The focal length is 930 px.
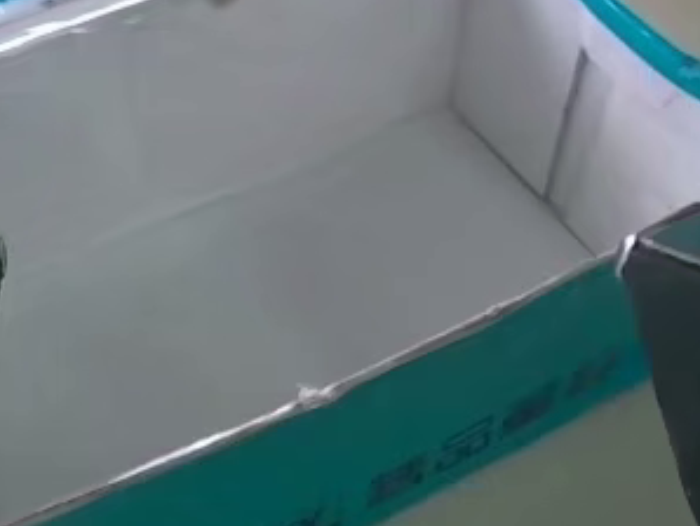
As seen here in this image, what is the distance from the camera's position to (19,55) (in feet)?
0.767

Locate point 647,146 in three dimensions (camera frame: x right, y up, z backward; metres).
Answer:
(0.078, 0.031, -0.255)

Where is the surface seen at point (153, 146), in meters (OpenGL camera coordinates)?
(-0.060, 0.036, -0.280)

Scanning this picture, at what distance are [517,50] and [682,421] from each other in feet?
0.692

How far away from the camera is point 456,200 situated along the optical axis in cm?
30.9

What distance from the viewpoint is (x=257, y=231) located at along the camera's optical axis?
0.302 m

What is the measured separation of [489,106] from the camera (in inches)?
12.37

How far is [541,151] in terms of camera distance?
298mm

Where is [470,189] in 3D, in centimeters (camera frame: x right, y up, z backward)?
(3.9, 2.5, -31.2)

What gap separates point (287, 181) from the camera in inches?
12.42

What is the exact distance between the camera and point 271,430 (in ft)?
0.542

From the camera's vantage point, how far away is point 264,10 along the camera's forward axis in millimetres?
266

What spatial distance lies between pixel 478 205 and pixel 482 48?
2.02 inches

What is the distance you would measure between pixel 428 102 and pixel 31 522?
22.2 centimetres

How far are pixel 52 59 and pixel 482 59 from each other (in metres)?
0.141

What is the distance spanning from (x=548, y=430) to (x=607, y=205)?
6.8 cm

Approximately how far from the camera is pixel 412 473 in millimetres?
230
